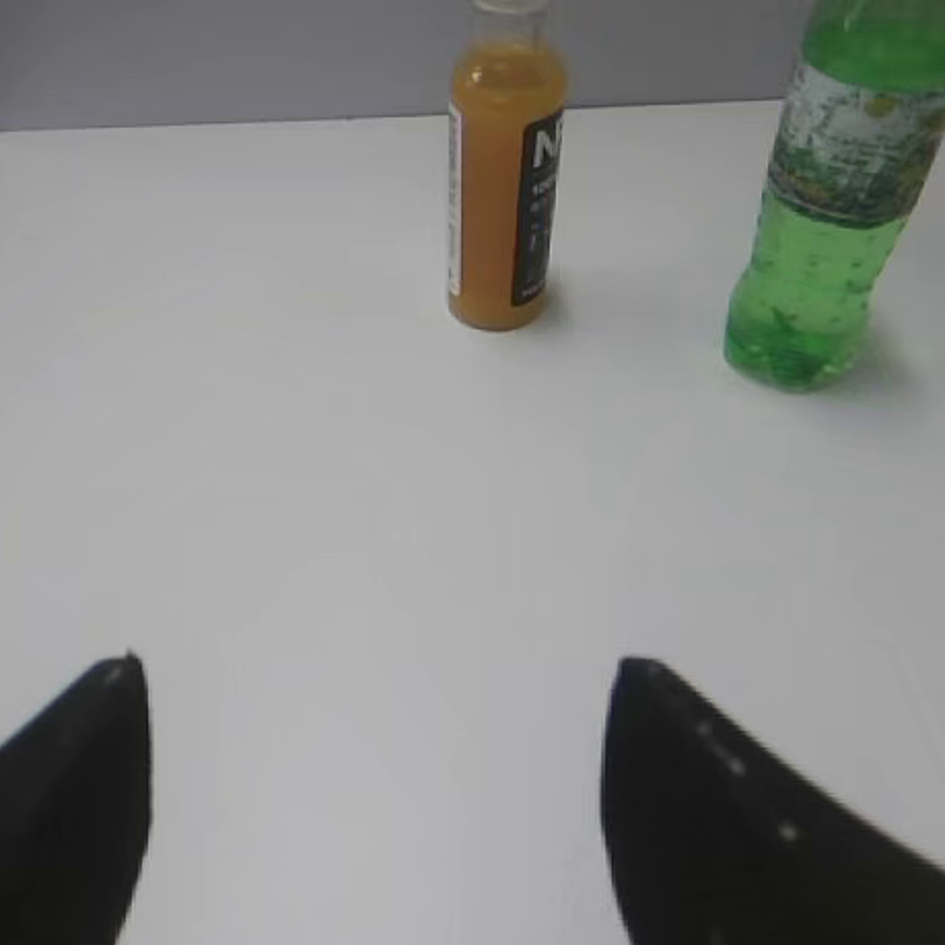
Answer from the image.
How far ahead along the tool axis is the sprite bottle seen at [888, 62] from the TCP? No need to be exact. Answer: 11 in.
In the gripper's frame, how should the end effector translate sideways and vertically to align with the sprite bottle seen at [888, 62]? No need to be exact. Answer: Right by 7 in, up by 3 in.
